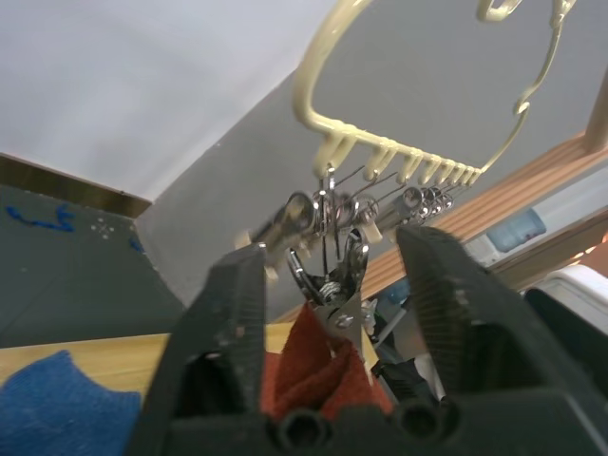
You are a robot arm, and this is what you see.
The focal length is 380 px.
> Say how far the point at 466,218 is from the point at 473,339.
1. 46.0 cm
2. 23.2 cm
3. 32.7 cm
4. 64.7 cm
1. 46.0 cm
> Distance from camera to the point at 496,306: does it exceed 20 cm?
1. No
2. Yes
1. No
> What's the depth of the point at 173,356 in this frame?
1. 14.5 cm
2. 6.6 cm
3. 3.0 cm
2. 6.6 cm
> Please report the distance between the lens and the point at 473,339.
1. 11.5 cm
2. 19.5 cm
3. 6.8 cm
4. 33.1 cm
3. 6.8 cm
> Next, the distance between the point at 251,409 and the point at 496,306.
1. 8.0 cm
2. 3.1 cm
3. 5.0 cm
3. 5.0 cm
